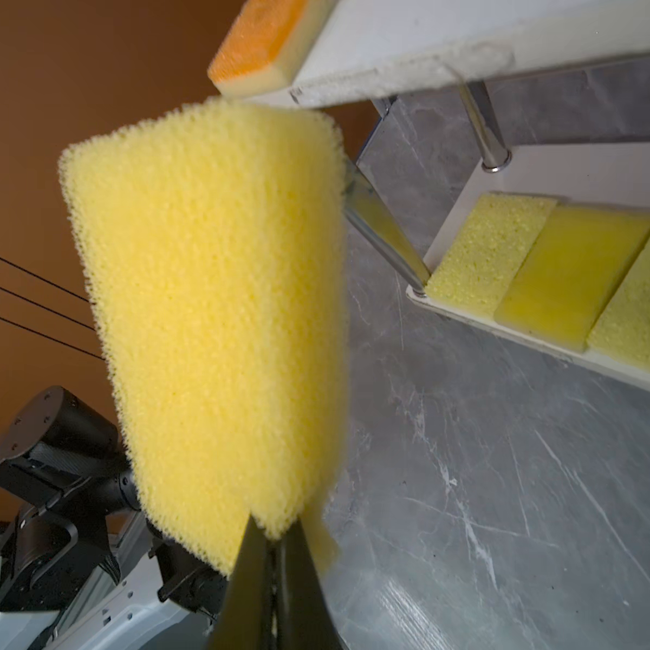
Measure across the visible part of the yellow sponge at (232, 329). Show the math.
Actual size: about 8.7 cm
Opposite edges: (190, 106), (272, 537)
Size in pixels = sqrt((272 - 190)^2 + (537 - 106)^2) = 439 px
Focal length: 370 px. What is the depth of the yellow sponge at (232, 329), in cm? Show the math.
Depth = focal length * actual size / size in pixels = 370 * 8.7 / 439 = 7.3 cm
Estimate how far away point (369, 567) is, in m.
0.40
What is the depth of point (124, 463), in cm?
29.9
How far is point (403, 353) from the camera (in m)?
0.48
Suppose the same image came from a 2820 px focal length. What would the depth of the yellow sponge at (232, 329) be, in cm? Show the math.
Depth = focal length * actual size / size in pixels = 2820 * 8.7 / 439 = 55.9 cm
